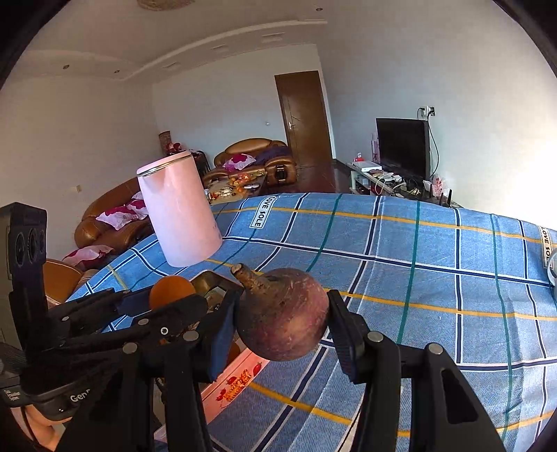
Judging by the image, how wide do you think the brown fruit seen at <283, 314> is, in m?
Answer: 0.04 metres
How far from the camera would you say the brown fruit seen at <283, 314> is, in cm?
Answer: 9 centimetres
